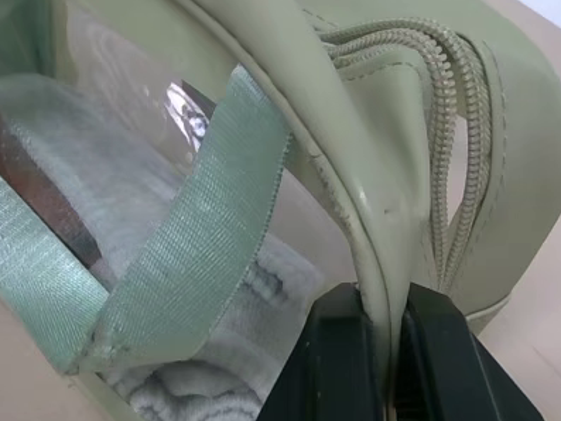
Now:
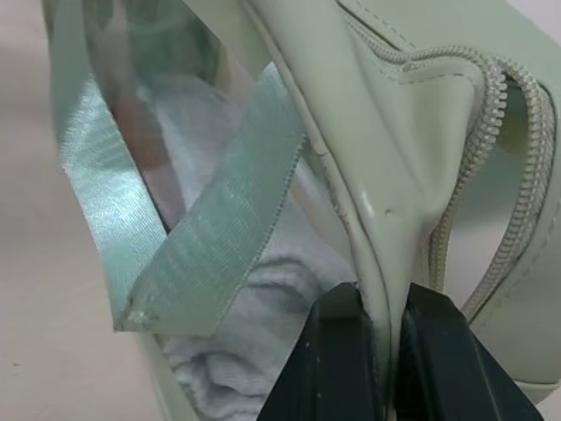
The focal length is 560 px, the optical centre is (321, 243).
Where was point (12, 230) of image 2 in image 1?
out of view
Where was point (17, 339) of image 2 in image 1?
out of view
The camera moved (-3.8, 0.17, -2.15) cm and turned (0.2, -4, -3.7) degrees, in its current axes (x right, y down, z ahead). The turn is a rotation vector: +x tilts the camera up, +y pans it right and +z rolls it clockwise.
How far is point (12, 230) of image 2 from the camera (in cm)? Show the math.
In image 1: out of view, so can't triangulate
Depth by eye ~ 24.3 cm
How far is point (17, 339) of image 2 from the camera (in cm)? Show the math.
In image 1: out of view, so can't triangulate
Depth by eye ~ 21.2 cm
